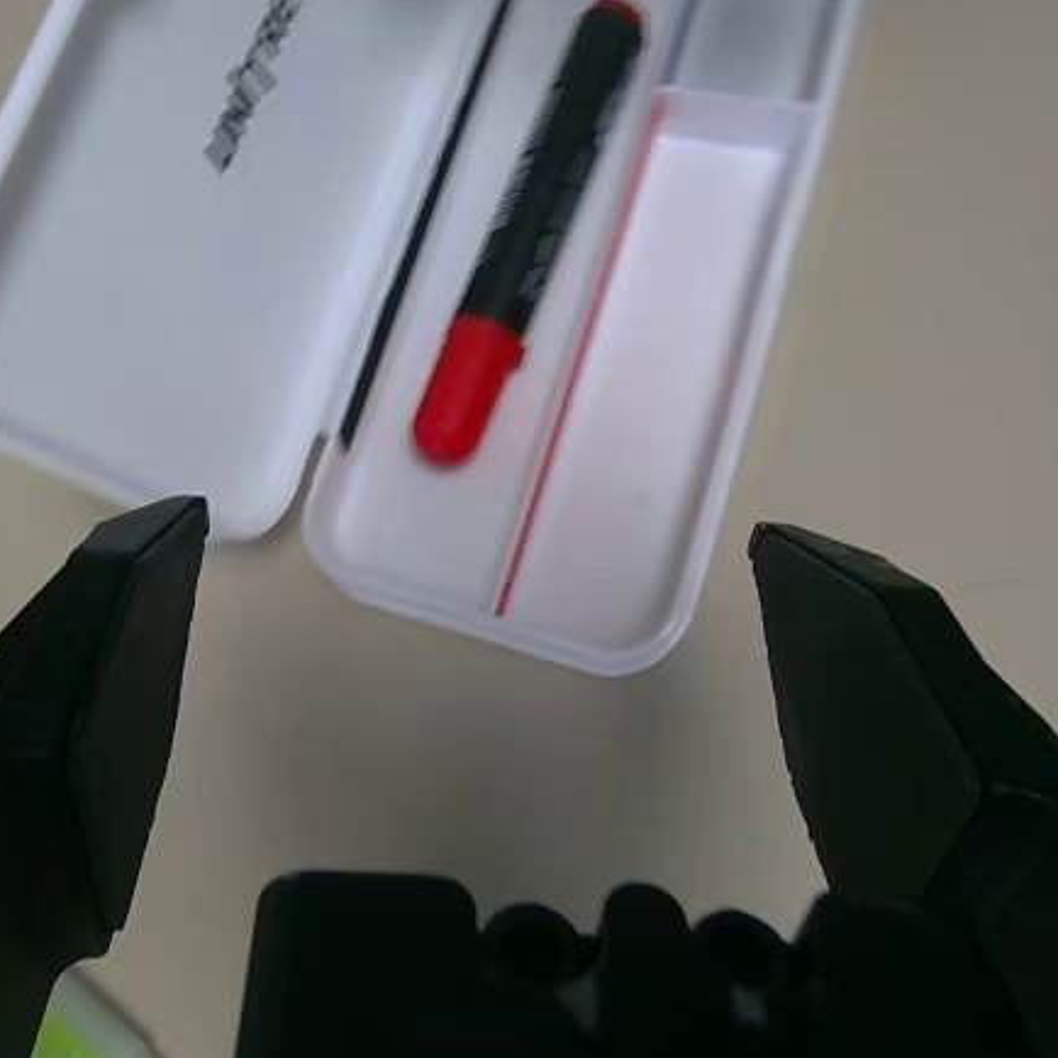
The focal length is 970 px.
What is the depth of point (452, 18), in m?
0.24
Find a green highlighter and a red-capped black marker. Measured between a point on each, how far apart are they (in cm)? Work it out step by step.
Green highlighter: pixel (88, 1047), depth ≈ 19.2 cm
Red-capped black marker: pixel (483, 347), depth ≈ 21.1 cm
Gap in the image plane ≈ 16.5 cm
Depth gap = 21.1 - 19.2 = 1.9 cm
Straight-line distance = sqrt(gap in the image plane^2 + depth gap^2) = sqrt(16.5^2 + 1.9^2) = 16.6 cm
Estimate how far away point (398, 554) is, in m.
0.21
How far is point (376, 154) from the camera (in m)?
0.23
